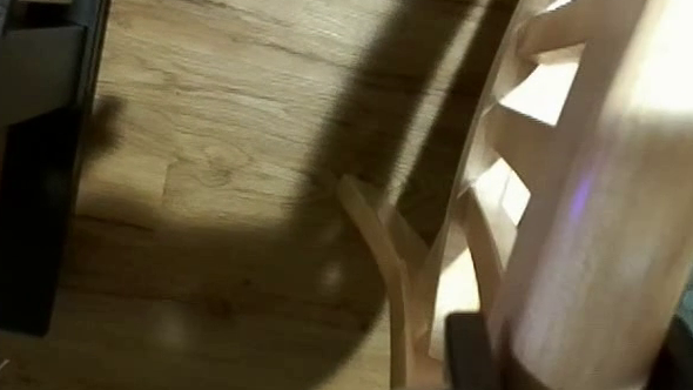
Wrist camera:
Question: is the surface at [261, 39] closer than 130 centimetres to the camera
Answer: yes

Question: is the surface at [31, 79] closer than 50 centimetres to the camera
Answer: no

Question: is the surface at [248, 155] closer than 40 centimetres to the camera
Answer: no

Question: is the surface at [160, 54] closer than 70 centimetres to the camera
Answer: no

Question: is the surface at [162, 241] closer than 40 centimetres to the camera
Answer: no

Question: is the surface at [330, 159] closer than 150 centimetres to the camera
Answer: yes

